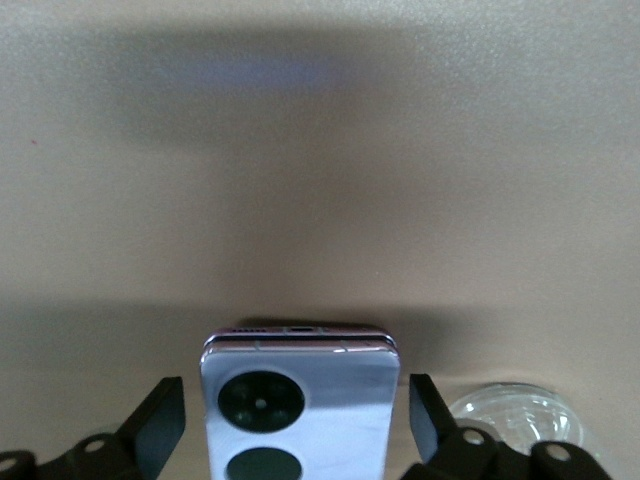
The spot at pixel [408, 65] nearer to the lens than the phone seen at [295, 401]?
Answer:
Yep.
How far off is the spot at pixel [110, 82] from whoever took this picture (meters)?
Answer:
Approx. 0.118 meters.
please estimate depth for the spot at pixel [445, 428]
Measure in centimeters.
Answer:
Approx. 11.3 centimeters.
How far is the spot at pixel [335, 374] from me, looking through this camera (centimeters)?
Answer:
Approx. 14.3 centimeters.
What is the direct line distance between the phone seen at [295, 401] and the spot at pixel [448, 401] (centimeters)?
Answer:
Approx. 6.9 centimeters.
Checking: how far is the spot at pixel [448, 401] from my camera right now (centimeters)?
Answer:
Approx. 16.7 centimeters.
